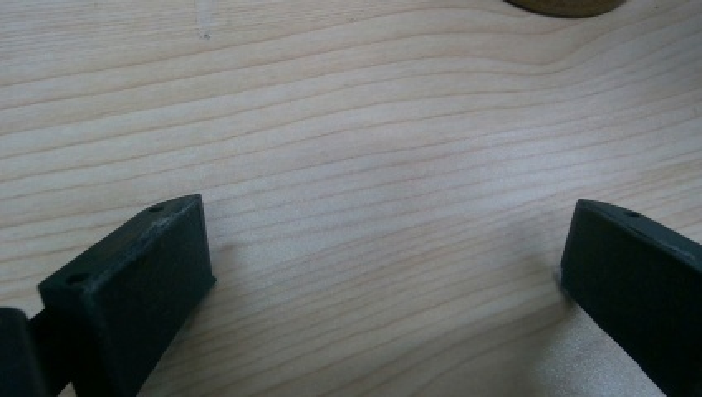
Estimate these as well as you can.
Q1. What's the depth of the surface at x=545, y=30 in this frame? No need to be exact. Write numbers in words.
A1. Thirteen centimetres.

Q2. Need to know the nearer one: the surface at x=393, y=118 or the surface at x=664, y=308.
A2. The surface at x=664, y=308.

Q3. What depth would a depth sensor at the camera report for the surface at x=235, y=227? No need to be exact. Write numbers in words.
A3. Ten centimetres.

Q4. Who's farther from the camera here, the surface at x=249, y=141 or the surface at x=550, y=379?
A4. The surface at x=249, y=141.

